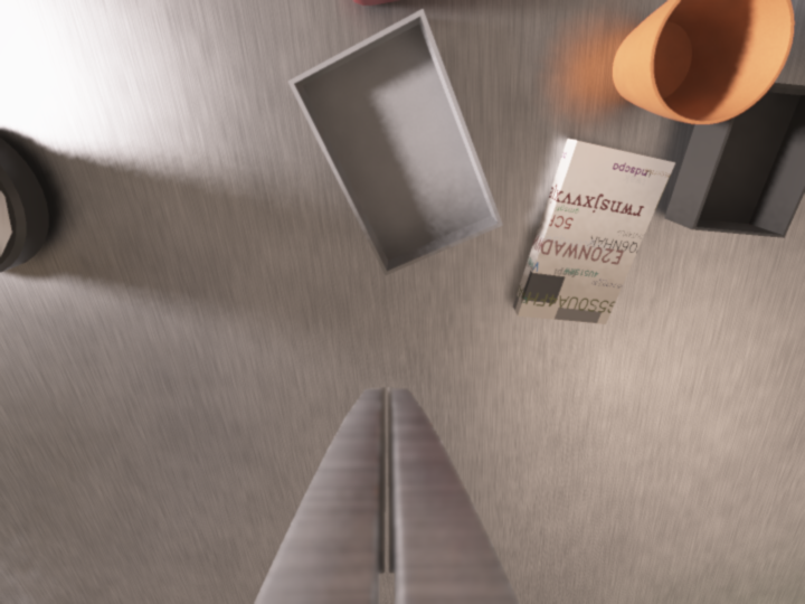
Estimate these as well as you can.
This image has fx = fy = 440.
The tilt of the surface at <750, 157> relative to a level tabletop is 0 degrees.
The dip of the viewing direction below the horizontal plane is 67 degrees.
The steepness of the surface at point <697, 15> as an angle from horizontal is 79 degrees.
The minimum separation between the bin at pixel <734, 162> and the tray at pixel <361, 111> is 10.0 centimetres.
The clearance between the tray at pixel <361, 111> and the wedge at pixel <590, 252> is 2.7 centimetres.
